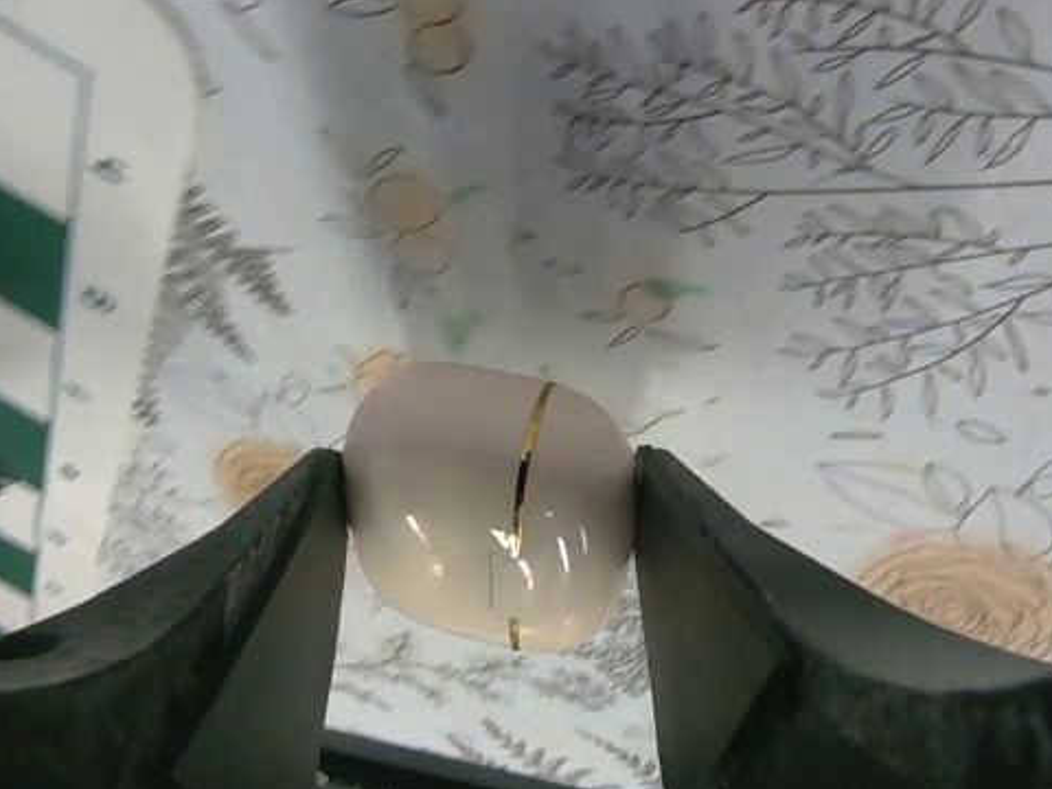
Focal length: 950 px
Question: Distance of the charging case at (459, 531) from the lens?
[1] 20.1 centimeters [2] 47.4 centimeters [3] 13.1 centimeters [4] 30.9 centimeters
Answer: 3

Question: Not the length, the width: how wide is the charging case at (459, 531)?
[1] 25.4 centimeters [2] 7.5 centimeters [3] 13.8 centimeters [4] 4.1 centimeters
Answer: 4

